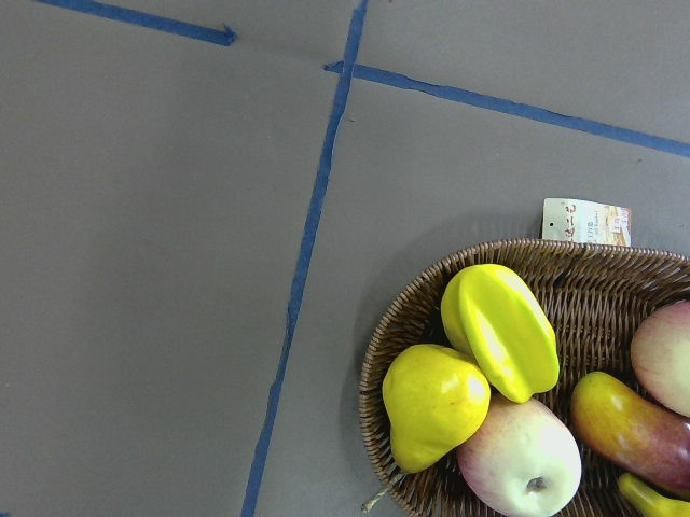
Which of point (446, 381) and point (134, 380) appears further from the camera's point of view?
point (134, 380)

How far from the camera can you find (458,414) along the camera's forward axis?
0.313 m

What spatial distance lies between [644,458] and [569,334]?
9.8 centimetres

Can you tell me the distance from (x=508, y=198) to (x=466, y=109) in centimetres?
7.8

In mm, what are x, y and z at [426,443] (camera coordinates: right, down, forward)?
(53, 123, 328)

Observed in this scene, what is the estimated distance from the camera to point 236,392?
39.3 centimetres

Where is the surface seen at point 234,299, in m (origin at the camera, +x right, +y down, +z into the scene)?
(-0.087, 0.034, 0.389)

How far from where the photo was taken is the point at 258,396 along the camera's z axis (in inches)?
15.52

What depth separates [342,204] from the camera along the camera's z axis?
15.32 inches

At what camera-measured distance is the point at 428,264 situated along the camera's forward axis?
1.295 feet

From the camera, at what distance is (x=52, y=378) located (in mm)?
386

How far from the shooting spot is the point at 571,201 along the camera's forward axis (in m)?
0.393

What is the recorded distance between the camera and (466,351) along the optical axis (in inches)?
13.52

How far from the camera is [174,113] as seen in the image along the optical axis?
378 mm

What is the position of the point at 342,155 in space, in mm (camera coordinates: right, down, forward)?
(-3, -79, 387)

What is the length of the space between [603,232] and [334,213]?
0.213m

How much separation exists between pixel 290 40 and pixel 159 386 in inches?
11.27

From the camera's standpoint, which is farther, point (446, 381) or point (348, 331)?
point (348, 331)

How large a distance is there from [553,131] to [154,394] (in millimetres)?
377

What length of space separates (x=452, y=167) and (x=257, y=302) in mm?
186
